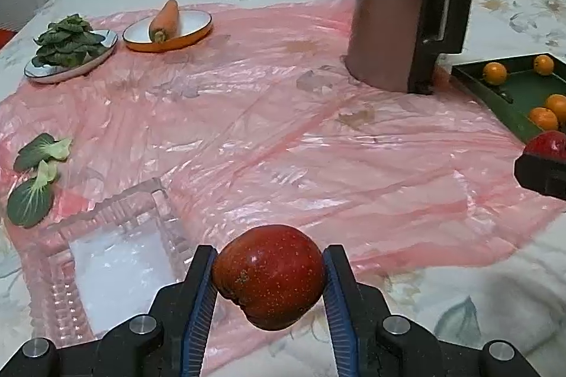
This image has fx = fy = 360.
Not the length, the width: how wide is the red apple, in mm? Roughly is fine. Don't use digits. thirty-one millimetres
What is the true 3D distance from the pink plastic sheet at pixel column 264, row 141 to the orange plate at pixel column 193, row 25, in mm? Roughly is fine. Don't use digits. three hundred eighty-four millimetres
